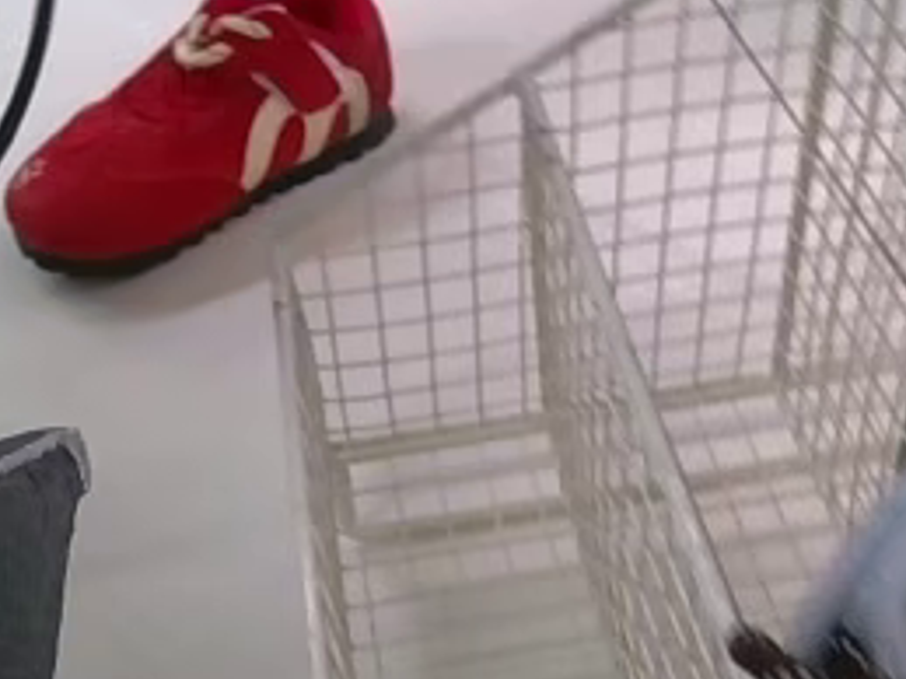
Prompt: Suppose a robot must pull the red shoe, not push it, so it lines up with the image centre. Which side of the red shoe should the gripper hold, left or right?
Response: right

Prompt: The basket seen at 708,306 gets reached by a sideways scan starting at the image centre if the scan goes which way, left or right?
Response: right

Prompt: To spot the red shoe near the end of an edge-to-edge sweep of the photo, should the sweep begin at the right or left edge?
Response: right

